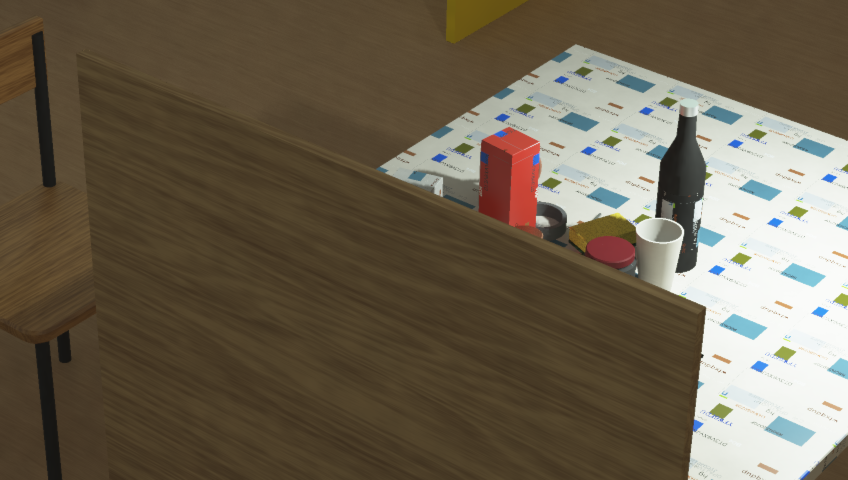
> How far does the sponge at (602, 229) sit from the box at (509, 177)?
0.22 metres
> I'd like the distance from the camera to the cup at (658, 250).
3.40 metres
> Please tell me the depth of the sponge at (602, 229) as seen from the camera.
3.57 metres
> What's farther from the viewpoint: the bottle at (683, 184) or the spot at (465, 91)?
the spot at (465, 91)
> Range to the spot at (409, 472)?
2.99 metres
